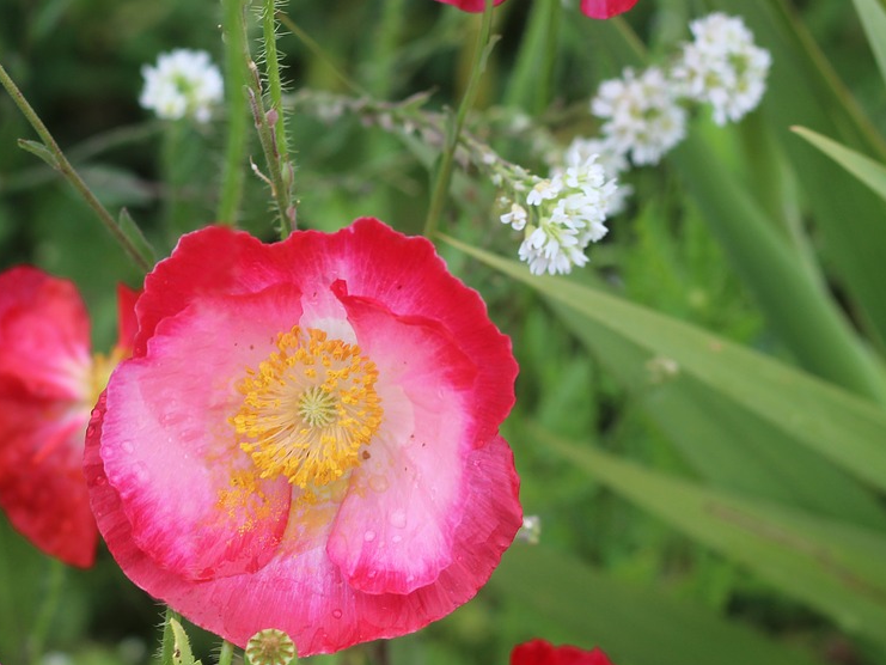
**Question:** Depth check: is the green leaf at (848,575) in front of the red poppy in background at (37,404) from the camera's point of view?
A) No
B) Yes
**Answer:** A

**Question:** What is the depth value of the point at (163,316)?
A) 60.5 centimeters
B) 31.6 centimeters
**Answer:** B

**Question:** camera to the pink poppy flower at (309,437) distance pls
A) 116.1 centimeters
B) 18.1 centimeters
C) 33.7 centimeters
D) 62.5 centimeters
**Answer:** C

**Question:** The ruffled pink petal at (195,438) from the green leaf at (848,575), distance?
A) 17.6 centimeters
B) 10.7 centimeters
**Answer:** A

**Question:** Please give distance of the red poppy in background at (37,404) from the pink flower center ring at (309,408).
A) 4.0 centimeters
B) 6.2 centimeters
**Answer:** B

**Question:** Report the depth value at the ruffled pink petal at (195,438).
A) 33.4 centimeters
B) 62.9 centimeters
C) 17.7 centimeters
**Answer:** A

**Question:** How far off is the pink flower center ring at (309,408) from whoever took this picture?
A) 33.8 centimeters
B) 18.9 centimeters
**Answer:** A

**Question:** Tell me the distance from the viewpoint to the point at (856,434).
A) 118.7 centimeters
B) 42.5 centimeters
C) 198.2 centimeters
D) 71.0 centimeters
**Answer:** B

